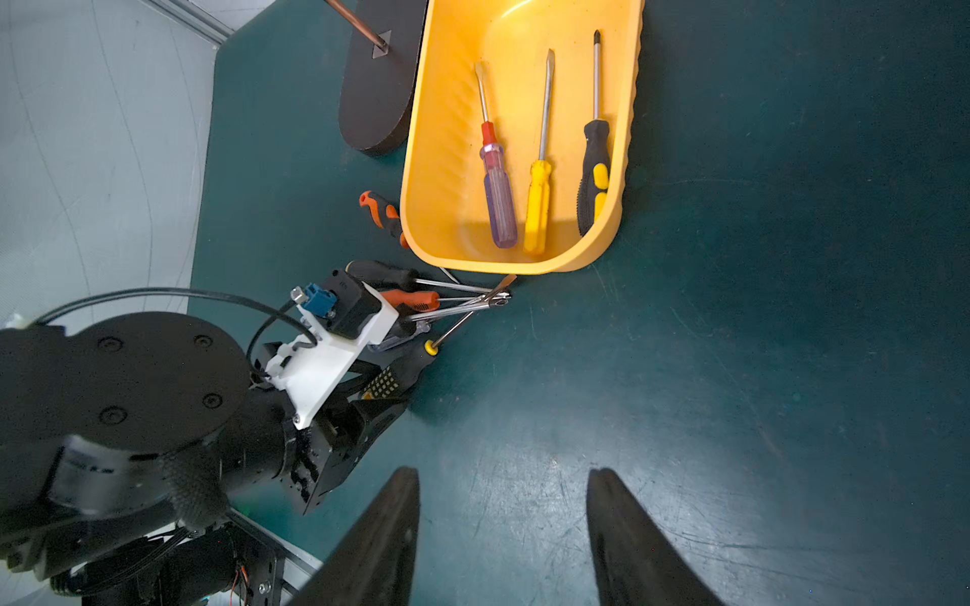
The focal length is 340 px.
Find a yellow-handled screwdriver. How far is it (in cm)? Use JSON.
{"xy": [537, 215], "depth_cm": 26.3}
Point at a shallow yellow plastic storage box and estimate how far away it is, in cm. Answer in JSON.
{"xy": [503, 34], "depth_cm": 31.4}
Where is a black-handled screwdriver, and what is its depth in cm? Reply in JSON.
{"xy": [594, 184], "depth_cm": 23.6}
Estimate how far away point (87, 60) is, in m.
0.513
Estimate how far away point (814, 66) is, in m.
0.206
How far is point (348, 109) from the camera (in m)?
0.404
